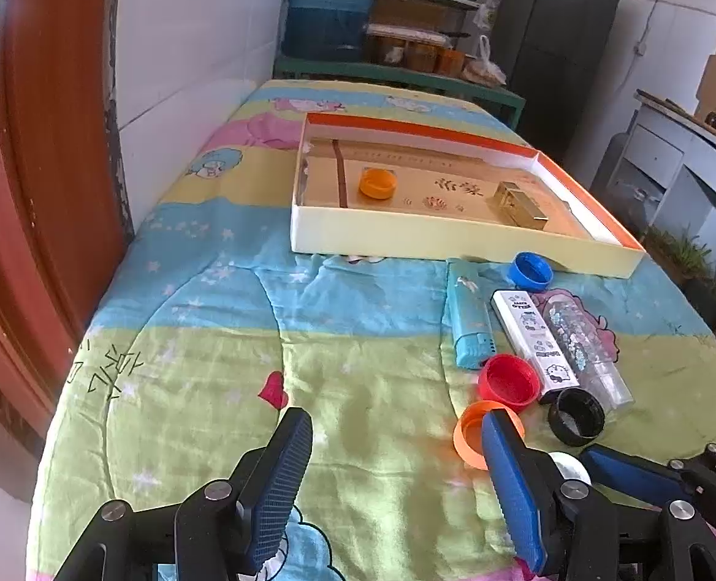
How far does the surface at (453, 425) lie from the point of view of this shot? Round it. around 16 centimeters
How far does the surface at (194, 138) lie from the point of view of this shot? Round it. around 35 centimeters
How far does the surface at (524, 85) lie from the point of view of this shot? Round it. around 181 centimeters
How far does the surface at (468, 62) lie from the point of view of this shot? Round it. around 108 centimeters
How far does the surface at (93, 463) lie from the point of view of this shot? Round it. around 12 centimeters
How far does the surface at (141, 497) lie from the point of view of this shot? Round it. around 11 centimeters
